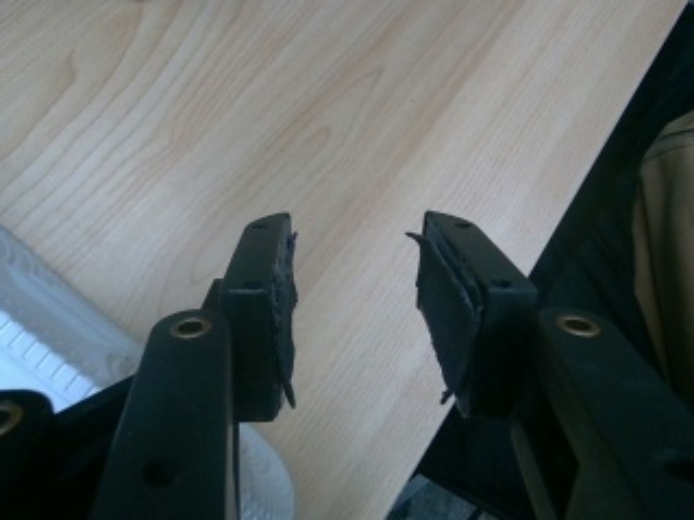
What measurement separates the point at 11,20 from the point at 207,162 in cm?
13.1

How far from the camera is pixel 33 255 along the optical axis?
0.686 ft

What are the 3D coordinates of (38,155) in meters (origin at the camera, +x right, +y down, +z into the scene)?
(-0.151, -0.051, 0.221)

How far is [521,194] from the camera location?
0.253 metres

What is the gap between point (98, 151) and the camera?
226mm

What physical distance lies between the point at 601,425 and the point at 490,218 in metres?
0.199

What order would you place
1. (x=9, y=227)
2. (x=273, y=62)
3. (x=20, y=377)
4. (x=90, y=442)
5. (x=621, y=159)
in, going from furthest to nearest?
(x=621, y=159), (x=273, y=62), (x=9, y=227), (x=20, y=377), (x=90, y=442)

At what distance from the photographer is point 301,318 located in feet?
0.721

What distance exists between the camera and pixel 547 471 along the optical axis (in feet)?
0.236

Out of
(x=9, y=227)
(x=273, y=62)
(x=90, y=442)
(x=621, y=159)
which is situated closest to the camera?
(x=90, y=442)

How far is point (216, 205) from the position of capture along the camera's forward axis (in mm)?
228

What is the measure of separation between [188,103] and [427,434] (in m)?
0.200

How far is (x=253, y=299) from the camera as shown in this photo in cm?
8.0

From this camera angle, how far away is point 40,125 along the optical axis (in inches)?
8.87

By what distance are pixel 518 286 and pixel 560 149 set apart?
0.214 metres

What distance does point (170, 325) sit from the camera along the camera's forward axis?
75 mm

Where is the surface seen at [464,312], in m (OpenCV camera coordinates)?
(0.021, 0.009, 0.085)

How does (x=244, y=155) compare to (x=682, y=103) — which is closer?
(x=244, y=155)

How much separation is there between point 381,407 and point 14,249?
182mm

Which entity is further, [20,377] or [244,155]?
[244,155]

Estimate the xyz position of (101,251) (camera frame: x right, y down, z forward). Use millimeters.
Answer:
(-115, -4, 214)

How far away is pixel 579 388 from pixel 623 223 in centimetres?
33.3
